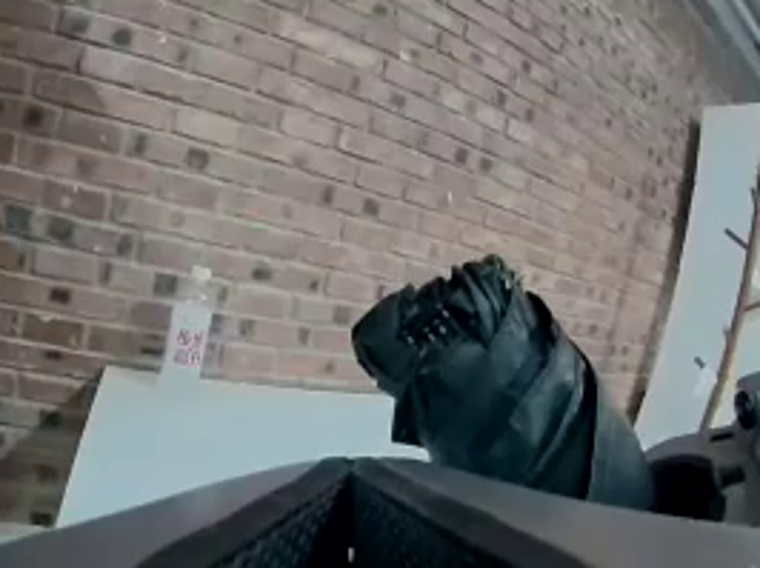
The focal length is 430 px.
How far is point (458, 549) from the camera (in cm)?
7.0
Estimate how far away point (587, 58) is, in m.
1.102
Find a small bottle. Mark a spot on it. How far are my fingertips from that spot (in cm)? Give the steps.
Where the fingertips would meet: at (367, 452), depth ≈ 11.0 cm
Small bottle: at (187, 343), depth ≈ 65.7 cm
Ahead = object depth − fingertip depth = 65.7 − 11.0 = 54.7 cm
Right of the fingertips ≈ -24.8 cm
Down from the fingertips ≈ 8.9 cm
Straight-line distance = √(ahead² + right² + down²) = √(54.7² + (-24.8)² + 8.9²) = 60.7 cm
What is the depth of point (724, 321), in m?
1.155
